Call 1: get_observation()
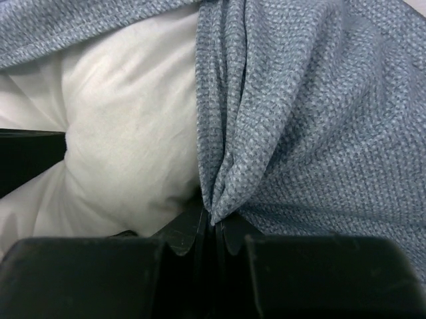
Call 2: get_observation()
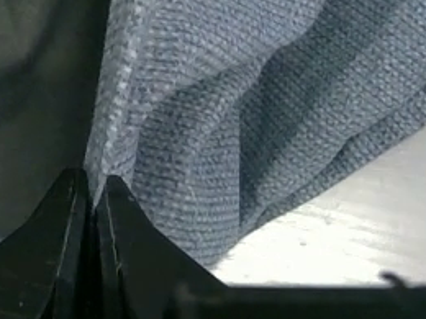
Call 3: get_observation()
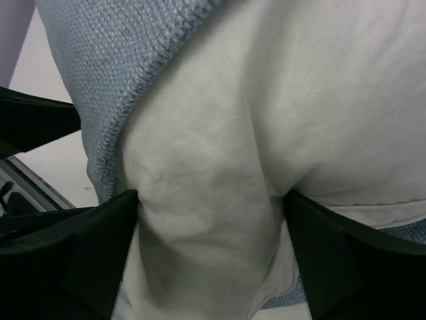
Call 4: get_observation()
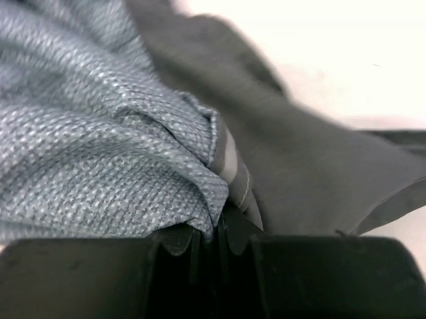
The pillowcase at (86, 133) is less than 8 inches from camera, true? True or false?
True.
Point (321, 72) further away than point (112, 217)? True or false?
True.
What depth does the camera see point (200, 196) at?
4.0 inches.
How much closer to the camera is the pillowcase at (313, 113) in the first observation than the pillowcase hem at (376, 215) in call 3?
0.8 inches.
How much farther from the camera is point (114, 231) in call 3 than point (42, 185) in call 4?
0.8 inches.
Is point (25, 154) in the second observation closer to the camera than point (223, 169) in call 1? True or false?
False.
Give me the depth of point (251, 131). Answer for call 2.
8.0 inches.
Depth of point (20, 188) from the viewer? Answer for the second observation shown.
8.0 inches.
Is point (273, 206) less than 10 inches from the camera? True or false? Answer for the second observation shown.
True.
